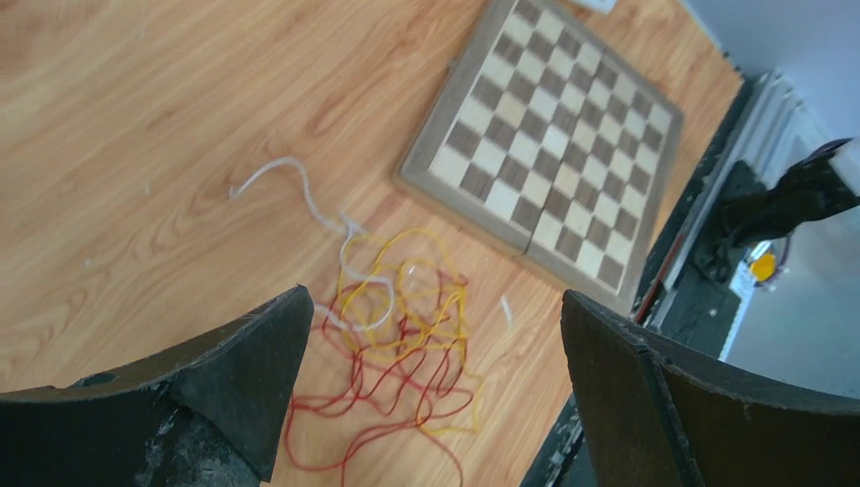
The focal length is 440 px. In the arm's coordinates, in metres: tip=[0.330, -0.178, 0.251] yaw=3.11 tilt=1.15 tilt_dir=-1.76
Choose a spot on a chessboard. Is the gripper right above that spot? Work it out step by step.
Chessboard: pixel (539, 159)
Spot straight below the gripper: (333, 327)
Gap right in the picture ≈ 0.192 m
Gap up in the picture ≈ 0.173 m
Picture right, in the arm's axes = (cos(yaw), sin(yaw)) = (cos(3.11), sin(3.11)) = (-1.000, 0.032)
Picture up, in the arm's axes = (-sin(yaw), cos(yaw)) = (-0.032, -1.000)
Move = gap right · picture right + gap up · picture up = 0.192 · (-1.000, 0.032) + 0.173 · (-0.032, -1.000) = (-0.198, -0.167) m
Target = tip + move = (0.330, -0.178) + (-0.198, -0.167) = (0.132, -0.345) m
Distance to move = √((-0.198)² + (-0.167)²) = 0.259 m
Lined up (within 0.02 m)? 0.259 ≥ 0.02, so no
